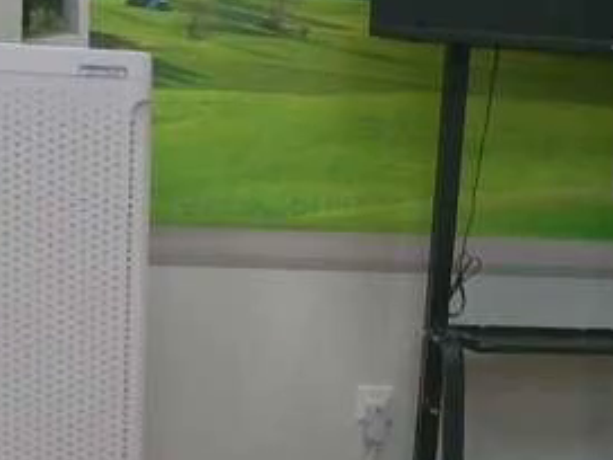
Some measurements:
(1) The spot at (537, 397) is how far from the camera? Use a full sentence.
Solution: Relative to the camera, the spot at (537, 397) sits at a depth of 2056 mm.
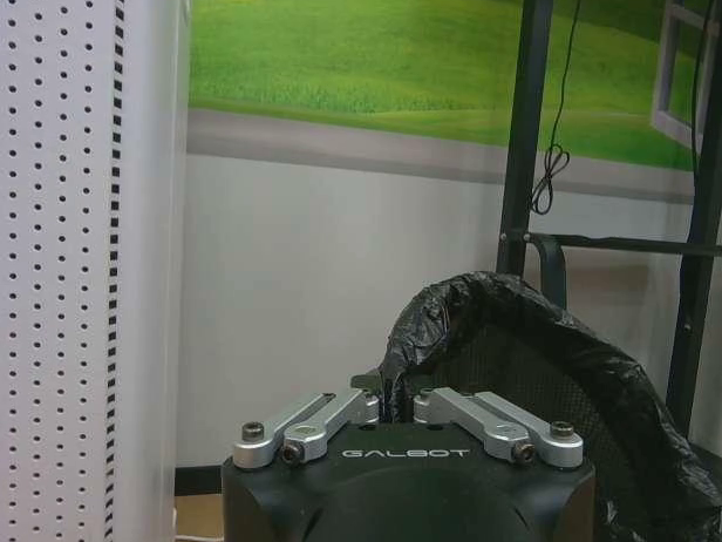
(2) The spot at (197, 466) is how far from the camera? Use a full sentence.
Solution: Relative to the camera, the spot at (197, 466) sits at a depth of 942 mm.
